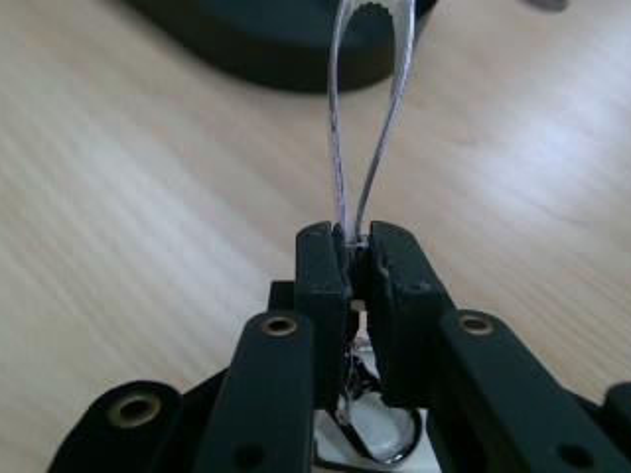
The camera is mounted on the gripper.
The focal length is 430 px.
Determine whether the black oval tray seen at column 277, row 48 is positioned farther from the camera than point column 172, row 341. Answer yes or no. Yes
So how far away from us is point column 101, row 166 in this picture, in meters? Around 0.155m
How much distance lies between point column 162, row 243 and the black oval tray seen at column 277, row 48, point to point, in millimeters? Around 97mm
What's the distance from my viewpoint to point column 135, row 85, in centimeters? Around 17.2cm
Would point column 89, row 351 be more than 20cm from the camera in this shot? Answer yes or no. No
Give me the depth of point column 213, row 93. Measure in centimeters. Around 18.0cm
